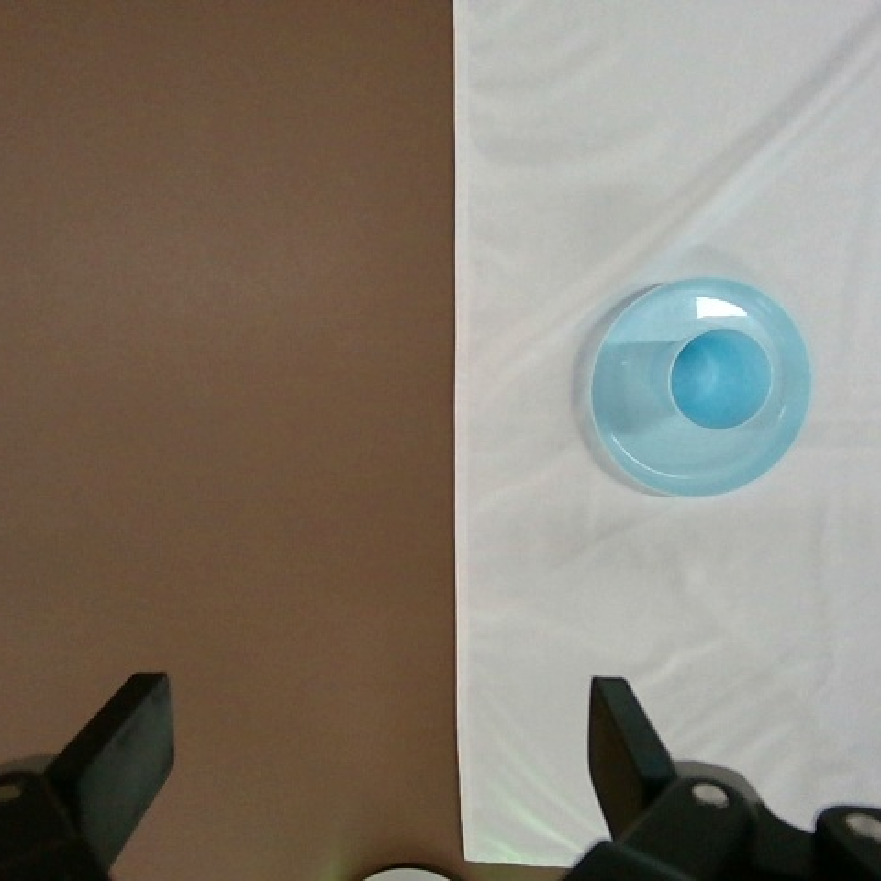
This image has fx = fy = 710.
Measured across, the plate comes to 7.4 in.
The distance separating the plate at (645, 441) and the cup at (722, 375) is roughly 3.3 in.
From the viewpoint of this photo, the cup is 23.4 in away.
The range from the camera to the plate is 24.0 in.
